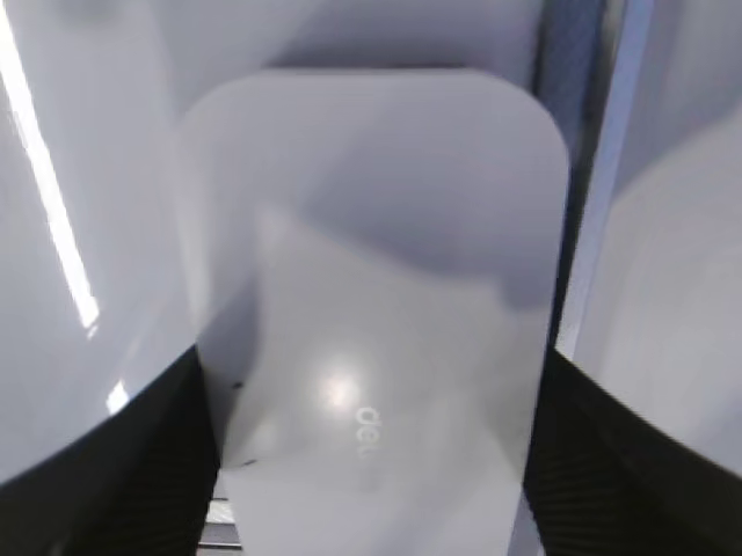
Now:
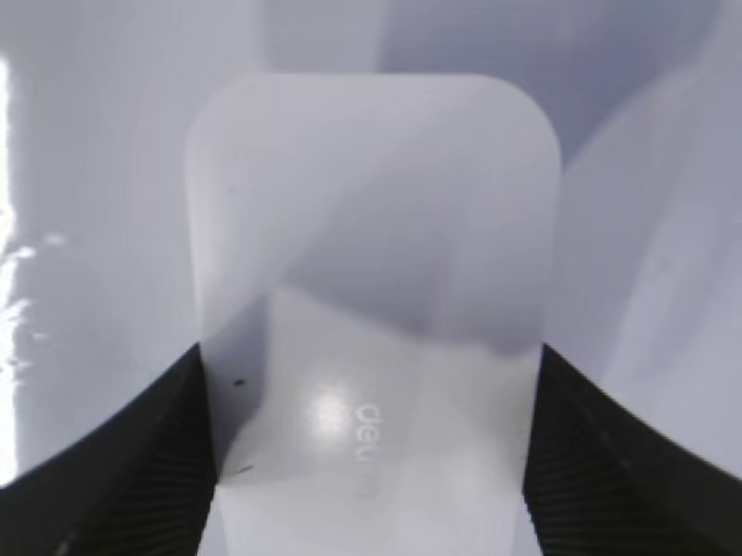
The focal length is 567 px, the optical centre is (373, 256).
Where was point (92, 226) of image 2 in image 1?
out of view
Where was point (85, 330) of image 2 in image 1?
out of view
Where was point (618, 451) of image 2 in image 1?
on the gripper
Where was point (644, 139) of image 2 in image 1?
out of view
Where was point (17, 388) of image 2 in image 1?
out of view
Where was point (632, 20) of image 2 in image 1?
out of view
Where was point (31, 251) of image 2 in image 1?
out of view
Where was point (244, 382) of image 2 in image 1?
moved
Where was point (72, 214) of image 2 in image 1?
out of view
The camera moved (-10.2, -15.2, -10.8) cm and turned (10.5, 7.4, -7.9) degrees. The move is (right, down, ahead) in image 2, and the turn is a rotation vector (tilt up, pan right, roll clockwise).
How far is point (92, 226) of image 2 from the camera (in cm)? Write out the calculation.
Same point in image 1: out of view, so can't triangulate
Estimated depth ≈ 16.7 cm
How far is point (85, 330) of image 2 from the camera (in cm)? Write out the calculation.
Same point in image 1: out of view, so can't triangulate
Estimated depth ≈ 17.9 cm
